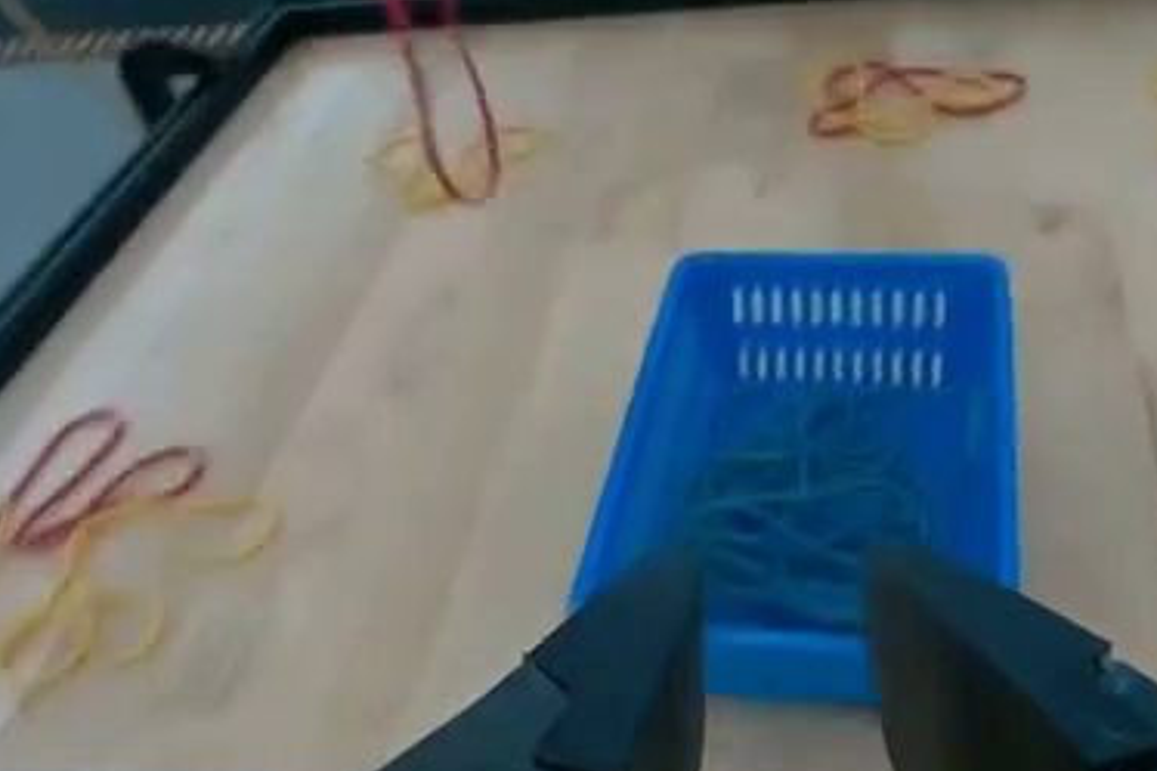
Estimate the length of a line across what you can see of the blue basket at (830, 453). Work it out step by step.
Real size ≈ 11.3 cm
Opposite edges: (607, 472), (1016, 482)
Size in the image = √((1016 - 607)² + (482 - 472)²) = 409 px
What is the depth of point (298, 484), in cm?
38.7
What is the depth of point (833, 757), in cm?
28.3
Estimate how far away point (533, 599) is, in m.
0.334
